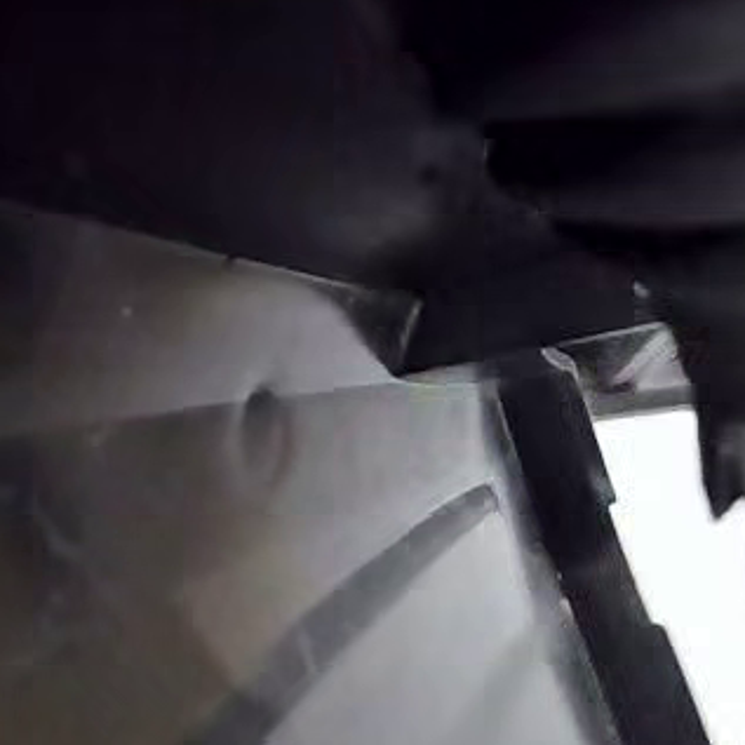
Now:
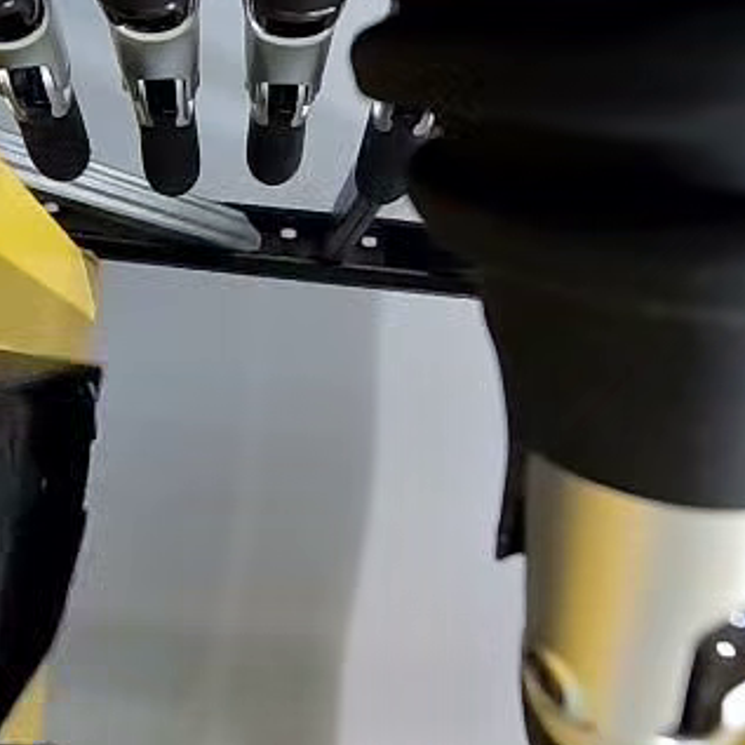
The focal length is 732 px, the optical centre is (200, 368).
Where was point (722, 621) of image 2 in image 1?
moved
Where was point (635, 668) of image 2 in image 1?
moved
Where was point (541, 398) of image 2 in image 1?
on the gripper
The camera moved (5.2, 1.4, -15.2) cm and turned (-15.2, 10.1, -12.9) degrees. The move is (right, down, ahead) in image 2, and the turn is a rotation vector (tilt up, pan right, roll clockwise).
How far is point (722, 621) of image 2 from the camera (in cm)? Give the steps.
Same point in image 1: it moved, so can't triangulate
Depth ≈ 6.5 cm
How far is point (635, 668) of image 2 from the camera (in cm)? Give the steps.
Same point in image 1: it moved, so can't triangulate
Depth ≈ 7.0 cm
